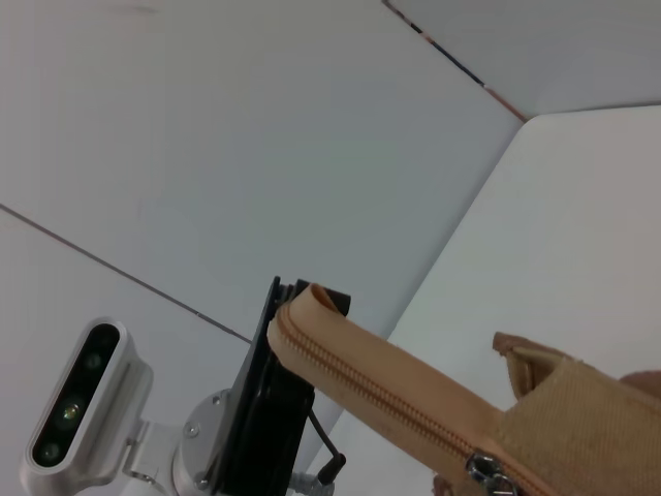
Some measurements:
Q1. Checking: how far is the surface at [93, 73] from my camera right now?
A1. 62.6 centimeters

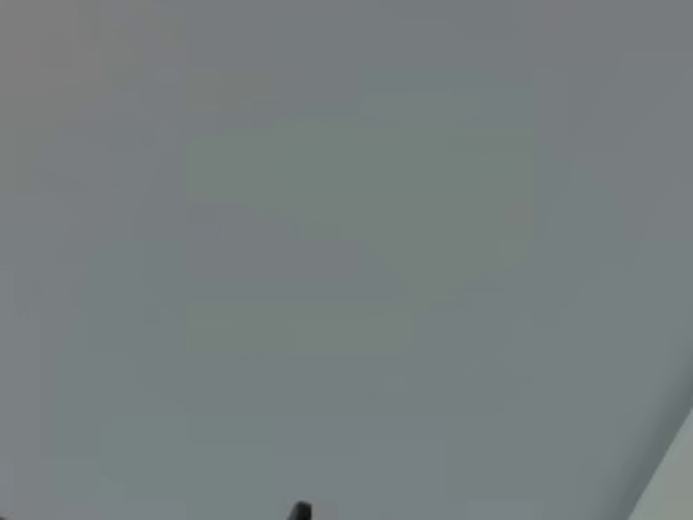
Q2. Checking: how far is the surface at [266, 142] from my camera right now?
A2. 69.4 centimeters

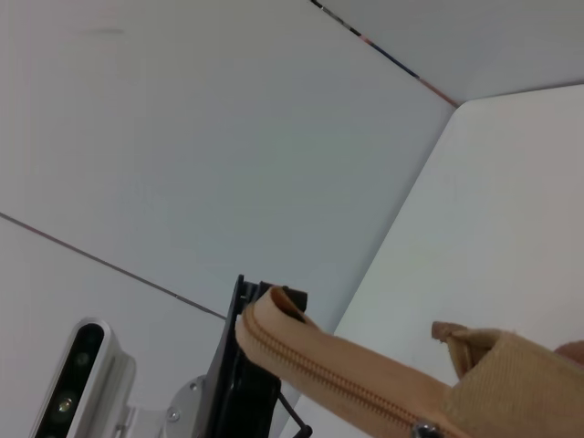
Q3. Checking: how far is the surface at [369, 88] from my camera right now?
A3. 72.8 centimeters

